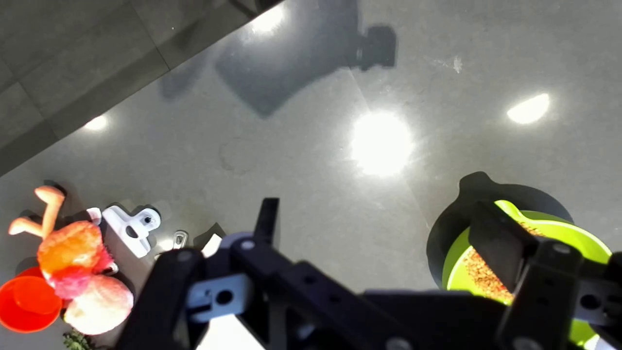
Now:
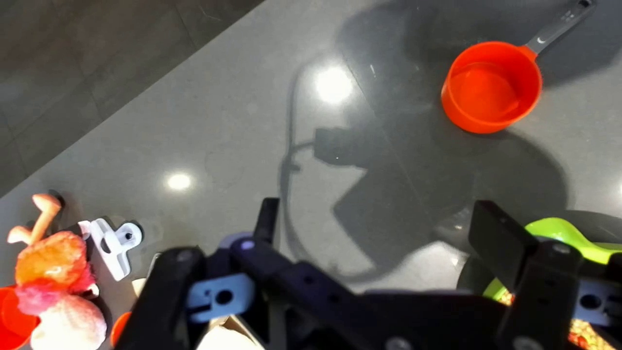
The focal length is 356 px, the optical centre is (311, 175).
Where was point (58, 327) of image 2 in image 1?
[94, 304]
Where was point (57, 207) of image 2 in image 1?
[62, 197]
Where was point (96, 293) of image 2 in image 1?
[115, 270]
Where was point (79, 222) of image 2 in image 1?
[88, 209]
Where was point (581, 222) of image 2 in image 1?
[512, 194]
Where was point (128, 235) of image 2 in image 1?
[147, 219]
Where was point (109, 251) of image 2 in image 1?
[136, 236]
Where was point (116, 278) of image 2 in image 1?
[138, 256]
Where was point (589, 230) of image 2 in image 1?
[516, 196]
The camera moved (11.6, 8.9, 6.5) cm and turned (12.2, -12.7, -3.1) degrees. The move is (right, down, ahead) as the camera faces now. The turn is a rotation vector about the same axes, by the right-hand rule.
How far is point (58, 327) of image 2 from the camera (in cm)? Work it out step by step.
Match in image 1: (94, 304)
Lens distortion: small
Corrected for the turn = (94, 304) rotated by (-12.2, 12.7, 3.1) degrees = (168, 368)
Disparity in x = 168 - 58 = 110 px
Pixels from centre = 168 - 311 = -143 px
Depth = (focal length * move right - pixels from centre * move ahead) / disparity = (356 * 11.6 - (-143) * 6.5) / 110 = (4129.6 - (-929.5)) / 110 = 5059.1 / 110 = 46.0 cm
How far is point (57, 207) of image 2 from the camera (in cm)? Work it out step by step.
Match in image 1: (62, 197)
Lens distortion: small
Corrected for the turn = (62, 197) rotated by (-12.2, 12.7, 3.1) degrees = (157, 258)
Disparity in x = 157 - 57 = 100 px
Pixels from centre = 157 - 311 = -154 px
Depth = (focal length * move right - pixels from centre * move ahead) / disparity = (356 * 11.6 - (-154) * 6.5) / 100 = (4129.6 - (-1001)) / 100 = 5130.6 / 100 = 51.3 cm
